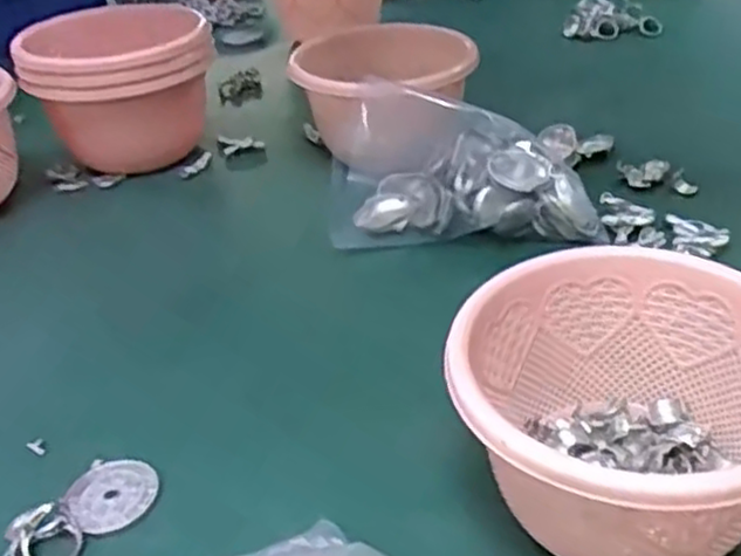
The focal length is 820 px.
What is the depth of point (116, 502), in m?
0.392
